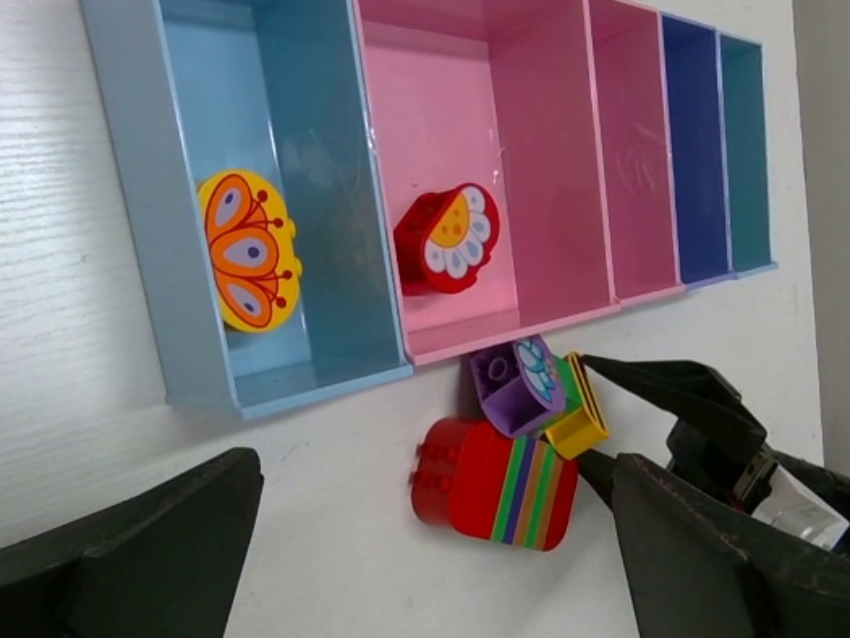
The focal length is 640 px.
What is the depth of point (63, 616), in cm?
7.8
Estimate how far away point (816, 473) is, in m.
0.371
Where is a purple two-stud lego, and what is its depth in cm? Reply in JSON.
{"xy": [520, 389], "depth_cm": 35.0}
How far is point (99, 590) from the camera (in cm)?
8.6
